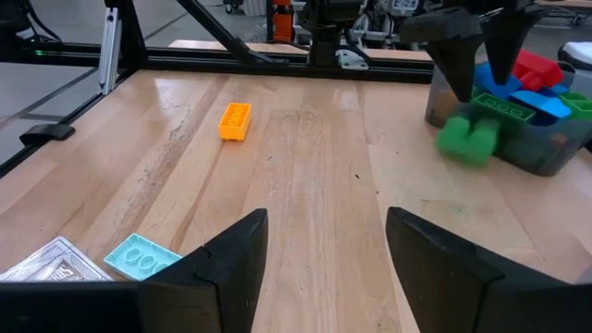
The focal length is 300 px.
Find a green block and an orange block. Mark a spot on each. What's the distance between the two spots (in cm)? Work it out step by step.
Green block: pixel (574, 100), depth ≈ 36.5 cm
Orange block: pixel (233, 126), depth ≈ 38.5 cm
Difference across the image ≈ 42.5 cm
Depth difference = 38.5 − 36.5 = 2.0 cm
Distance = √(difference across the image² + depth difference²) = √(42.5² + 2.0²) = 42.5 cm
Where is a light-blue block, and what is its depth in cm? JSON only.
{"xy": [549, 104], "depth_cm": 35.2}
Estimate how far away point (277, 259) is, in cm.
26.1
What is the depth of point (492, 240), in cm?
28.3
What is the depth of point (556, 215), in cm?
31.1
